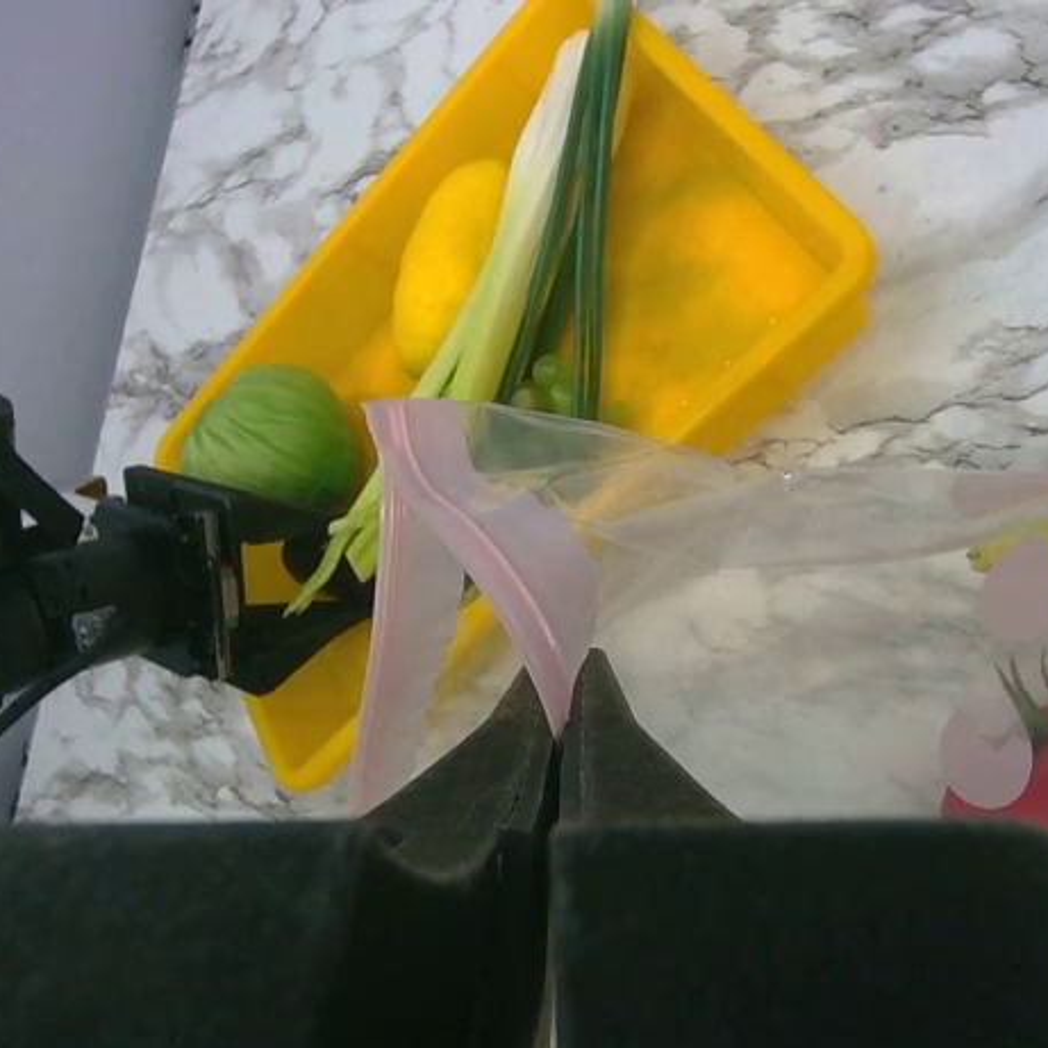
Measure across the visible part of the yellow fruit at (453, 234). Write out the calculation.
Actual span ≈ 11.3 cm
Edge pixels: (398, 354), (488, 160)
Span in the image = sqrt((488 - 398)^2 + (354 - 160)^2) = 214 px
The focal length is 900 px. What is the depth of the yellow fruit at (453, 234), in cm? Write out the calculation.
Depth = focal length * actual span / span in the image = 900 * 11.3 / 214 = 47.5 cm
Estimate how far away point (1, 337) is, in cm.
67.2
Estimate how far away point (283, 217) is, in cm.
61.5
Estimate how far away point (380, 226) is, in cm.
48.1
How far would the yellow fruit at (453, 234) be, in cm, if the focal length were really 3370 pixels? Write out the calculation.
Depth = focal length * actual span / span in the image = 3370 * 11.3 / 214 = 177.9 cm
